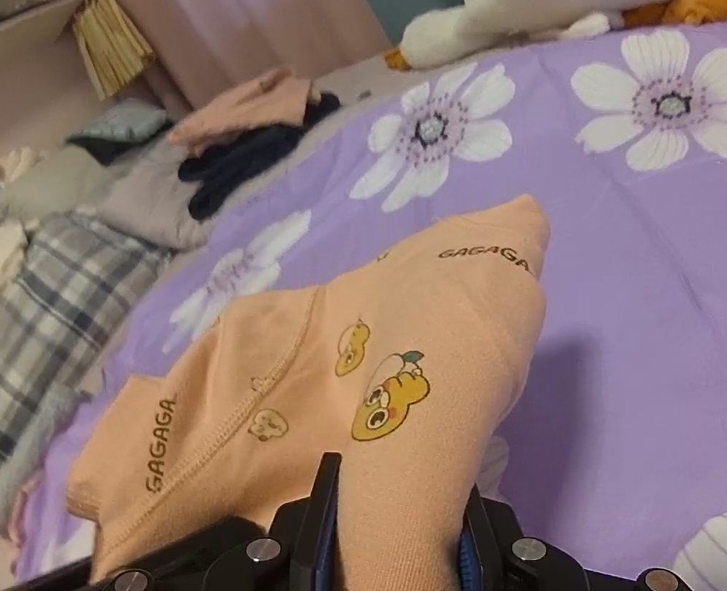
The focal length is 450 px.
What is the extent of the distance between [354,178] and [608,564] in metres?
0.53

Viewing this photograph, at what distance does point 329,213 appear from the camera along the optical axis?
561mm

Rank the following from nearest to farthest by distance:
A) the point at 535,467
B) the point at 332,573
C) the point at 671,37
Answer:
the point at 332,573, the point at 535,467, the point at 671,37

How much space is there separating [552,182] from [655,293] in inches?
6.84

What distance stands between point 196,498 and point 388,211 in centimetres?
40.8

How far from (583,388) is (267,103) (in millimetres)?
710

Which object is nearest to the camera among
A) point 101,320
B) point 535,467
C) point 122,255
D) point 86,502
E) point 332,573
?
point 332,573

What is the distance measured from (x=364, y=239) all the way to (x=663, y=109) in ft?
1.16

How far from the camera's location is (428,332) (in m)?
0.11

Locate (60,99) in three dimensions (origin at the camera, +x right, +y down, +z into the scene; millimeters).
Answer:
(-1144, -778, 1285)

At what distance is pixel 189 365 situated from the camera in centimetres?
15.8

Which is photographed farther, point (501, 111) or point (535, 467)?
point (501, 111)

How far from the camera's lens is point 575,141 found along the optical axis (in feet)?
1.29

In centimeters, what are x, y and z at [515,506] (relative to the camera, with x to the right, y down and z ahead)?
(6.5, 9.0, 16.7)

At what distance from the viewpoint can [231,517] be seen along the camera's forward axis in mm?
122

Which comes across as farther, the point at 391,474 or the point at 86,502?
the point at 86,502

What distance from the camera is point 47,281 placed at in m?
0.74

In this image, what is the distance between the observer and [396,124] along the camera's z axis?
0.58 meters

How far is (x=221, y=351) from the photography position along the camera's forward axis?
0.17 m

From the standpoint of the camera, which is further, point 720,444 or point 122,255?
point 122,255

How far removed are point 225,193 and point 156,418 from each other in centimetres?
72.4

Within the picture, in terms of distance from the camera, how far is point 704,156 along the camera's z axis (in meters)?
0.28

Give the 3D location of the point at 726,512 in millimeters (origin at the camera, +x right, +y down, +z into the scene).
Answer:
(137, 77, 111)
